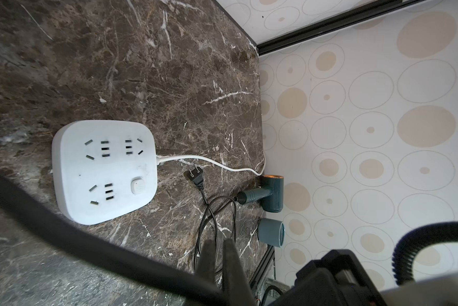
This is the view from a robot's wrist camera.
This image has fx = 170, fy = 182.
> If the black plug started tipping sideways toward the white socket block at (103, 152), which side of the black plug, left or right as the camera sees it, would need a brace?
left
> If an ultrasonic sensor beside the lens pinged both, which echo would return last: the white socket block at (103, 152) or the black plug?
the black plug
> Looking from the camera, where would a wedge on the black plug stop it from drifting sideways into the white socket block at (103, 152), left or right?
left
